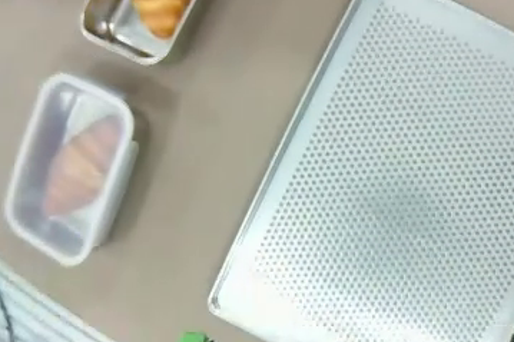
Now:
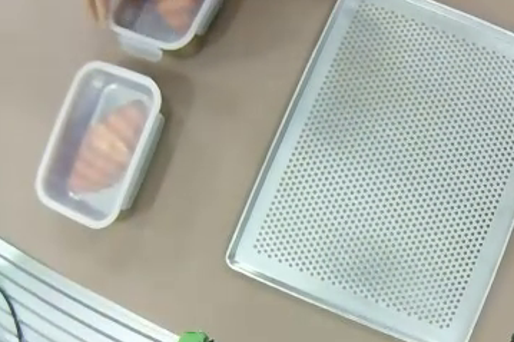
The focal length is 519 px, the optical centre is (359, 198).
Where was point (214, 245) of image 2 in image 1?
[196, 284]
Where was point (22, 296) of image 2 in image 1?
[11, 291]
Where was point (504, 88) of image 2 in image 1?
out of view
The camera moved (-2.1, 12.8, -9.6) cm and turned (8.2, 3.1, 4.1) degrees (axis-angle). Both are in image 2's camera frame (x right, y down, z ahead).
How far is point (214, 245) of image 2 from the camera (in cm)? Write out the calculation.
Same point in image 1: (196, 284)
Lens distortion: too large to triangulate
Depth by eye ≈ 61.9 cm
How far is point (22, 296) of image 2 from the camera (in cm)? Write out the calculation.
Same point in image 1: (11, 291)
Lens distortion: too large to triangulate
Depth by eye ≈ 75.5 cm
